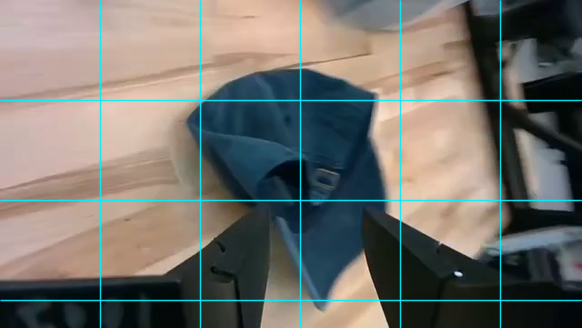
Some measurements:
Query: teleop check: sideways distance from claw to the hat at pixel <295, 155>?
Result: Left by 0.009 m.
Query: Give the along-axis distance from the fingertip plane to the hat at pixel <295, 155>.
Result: 0.113 m.
